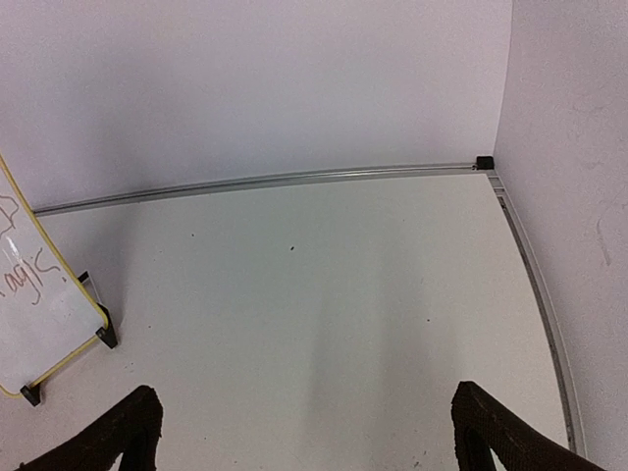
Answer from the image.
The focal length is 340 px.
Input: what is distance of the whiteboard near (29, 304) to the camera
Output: about 31.6 centimetres
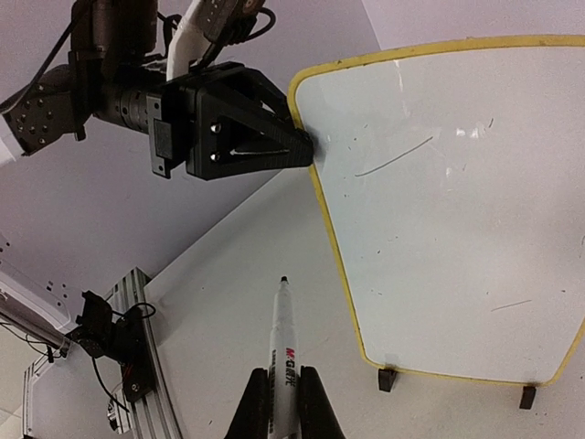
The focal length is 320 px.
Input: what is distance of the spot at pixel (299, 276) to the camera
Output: about 46.9 centimetres
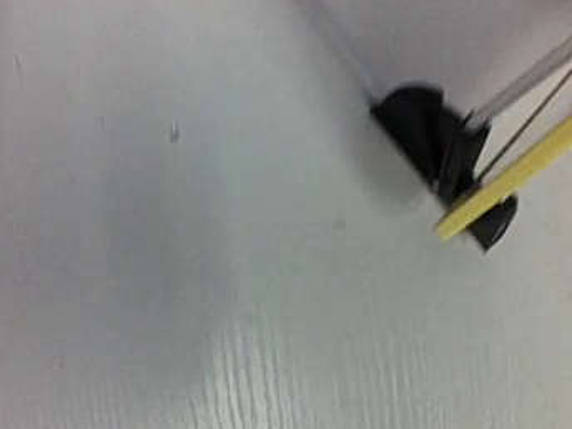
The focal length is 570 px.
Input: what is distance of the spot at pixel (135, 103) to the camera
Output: about 19.7 centimetres
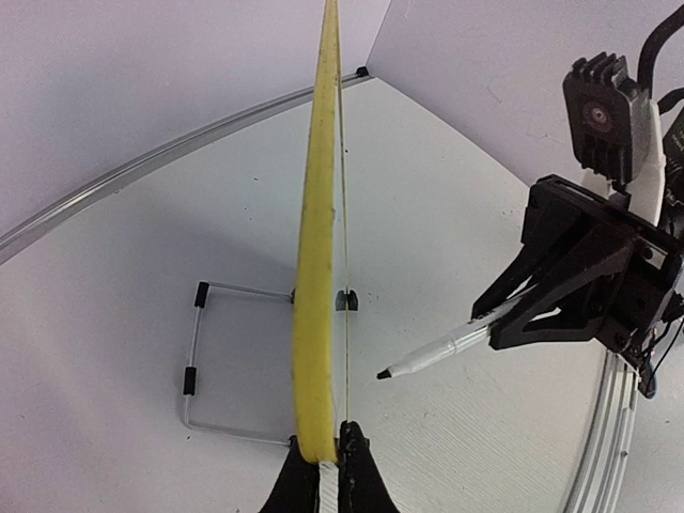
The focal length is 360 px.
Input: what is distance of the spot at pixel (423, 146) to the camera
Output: about 65.7 centimetres
